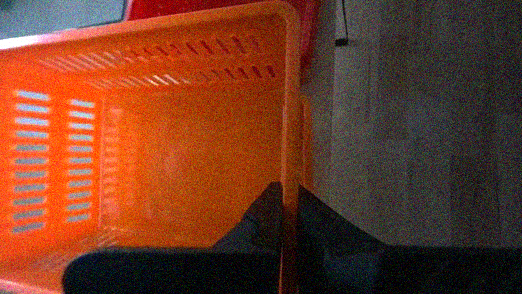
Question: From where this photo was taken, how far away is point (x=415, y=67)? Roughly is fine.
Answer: Roughly 33 centimetres.

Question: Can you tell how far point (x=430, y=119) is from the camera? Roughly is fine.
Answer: Roughly 32 centimetres.

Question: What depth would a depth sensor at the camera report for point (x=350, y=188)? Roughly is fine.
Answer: Roughly 34 centimetres.

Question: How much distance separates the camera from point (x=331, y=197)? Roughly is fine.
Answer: Roughly 34 centimetres.

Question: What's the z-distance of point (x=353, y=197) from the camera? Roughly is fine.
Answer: Roughly 33 centimetres.

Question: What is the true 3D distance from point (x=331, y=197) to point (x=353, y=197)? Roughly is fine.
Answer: Roughly 3 centimetres.

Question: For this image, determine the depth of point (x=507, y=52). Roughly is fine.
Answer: Roughly 30 centimetres.

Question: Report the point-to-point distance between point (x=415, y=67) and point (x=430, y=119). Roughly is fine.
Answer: Roughly 7 centimetres.

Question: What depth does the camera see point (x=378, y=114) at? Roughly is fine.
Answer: Roughly 34 centimetres.

